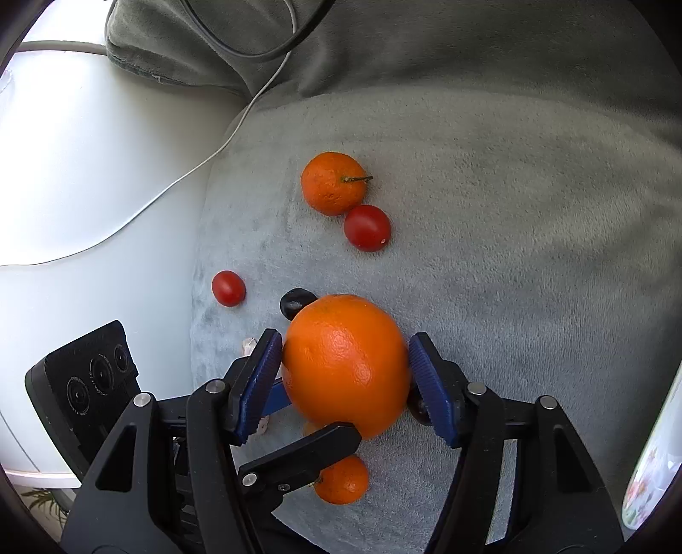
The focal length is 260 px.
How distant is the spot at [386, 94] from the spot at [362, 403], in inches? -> approx 6.7 in
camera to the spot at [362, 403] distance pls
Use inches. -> I'd estimate 3.8 in.
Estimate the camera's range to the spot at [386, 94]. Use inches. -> That's 5.4 in.
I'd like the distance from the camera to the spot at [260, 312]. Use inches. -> Close to 8.1 in.
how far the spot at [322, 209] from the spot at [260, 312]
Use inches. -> Best guess: 4.3 in.
